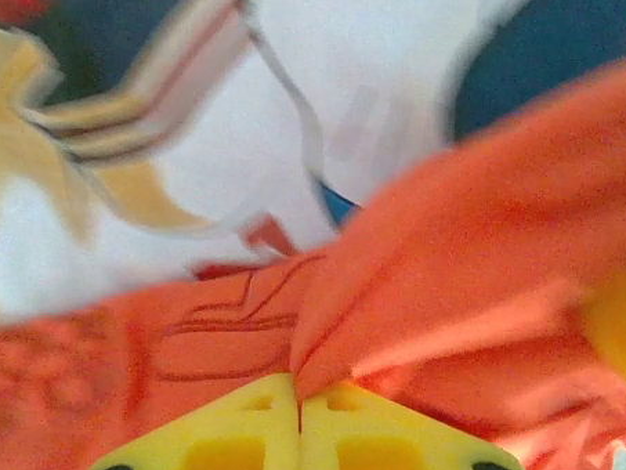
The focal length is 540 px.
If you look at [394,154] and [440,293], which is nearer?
[440,293]

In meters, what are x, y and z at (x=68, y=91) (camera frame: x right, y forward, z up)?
(-0.064, 0.138, 0.038)

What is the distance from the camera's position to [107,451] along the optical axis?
0.444 ft

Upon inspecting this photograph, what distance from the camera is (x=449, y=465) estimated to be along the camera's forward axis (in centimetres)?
6.6

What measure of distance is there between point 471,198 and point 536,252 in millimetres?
17

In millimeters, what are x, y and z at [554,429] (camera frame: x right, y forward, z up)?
(57, 133, -46)

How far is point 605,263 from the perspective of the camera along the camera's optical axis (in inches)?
4.33

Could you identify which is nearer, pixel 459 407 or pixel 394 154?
pixel 459 407

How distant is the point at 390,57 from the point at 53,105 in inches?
3.97

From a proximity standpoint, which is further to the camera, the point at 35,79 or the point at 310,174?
the point at 310,174

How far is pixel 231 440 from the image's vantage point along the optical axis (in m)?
0.072

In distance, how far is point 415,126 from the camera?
170mm

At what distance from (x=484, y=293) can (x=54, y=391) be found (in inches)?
4.19

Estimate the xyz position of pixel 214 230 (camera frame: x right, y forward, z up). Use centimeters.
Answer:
(-2.9, 15.9, 0.2)

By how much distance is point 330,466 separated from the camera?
0.065m

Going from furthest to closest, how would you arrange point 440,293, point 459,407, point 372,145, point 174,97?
1. point 372,145
2. point 174,97
3. point 459,407
4. point 440,293

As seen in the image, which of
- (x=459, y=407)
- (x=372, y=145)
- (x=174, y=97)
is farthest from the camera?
(x=372, y=145)

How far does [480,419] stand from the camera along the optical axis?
0.127 metres

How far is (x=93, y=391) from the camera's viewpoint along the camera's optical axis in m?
0.138

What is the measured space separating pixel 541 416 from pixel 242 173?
0.328ft

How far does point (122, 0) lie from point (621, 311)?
0.141 metres

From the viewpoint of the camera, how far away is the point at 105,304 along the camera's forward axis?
0.483ft

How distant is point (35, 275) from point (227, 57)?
0.080m
